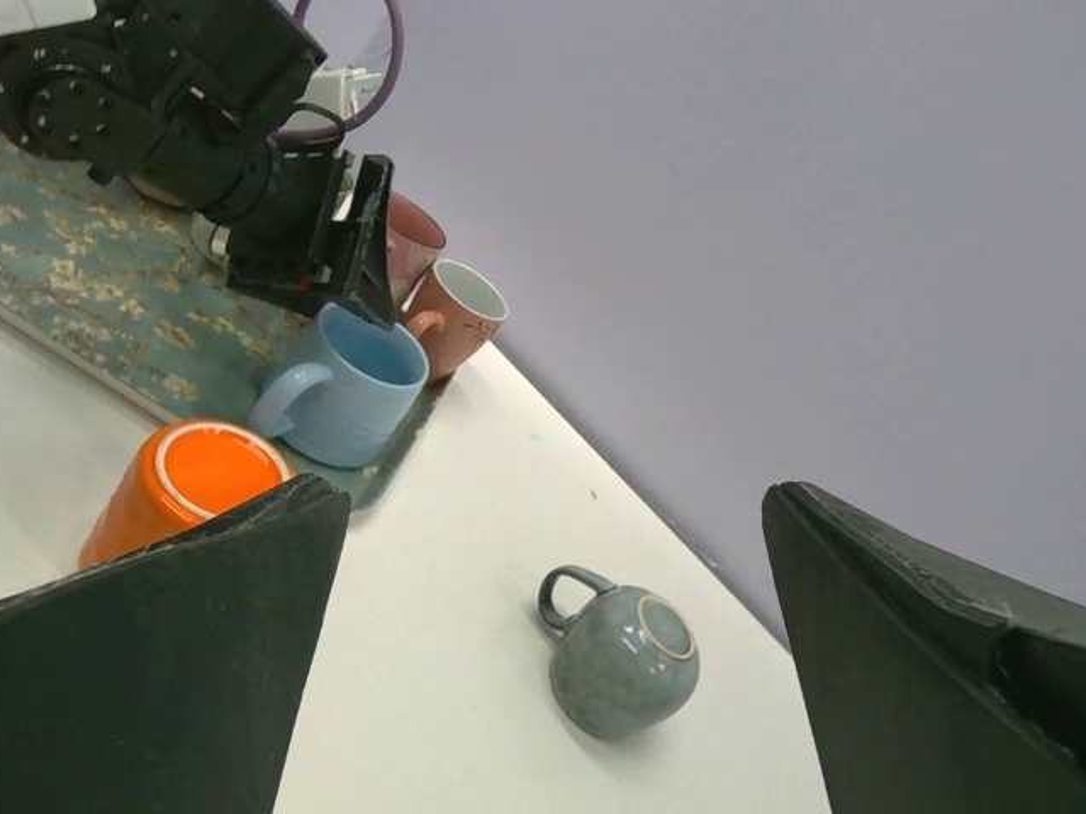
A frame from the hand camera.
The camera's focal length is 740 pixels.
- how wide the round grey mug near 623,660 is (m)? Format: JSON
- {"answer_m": 0.099}
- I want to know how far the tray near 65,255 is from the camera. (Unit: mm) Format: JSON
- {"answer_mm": 527}
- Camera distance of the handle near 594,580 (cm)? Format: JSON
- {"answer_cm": 53.3}
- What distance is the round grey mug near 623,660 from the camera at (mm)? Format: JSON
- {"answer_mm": 484}
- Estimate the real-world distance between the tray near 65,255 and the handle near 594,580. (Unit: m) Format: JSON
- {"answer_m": 0.452}
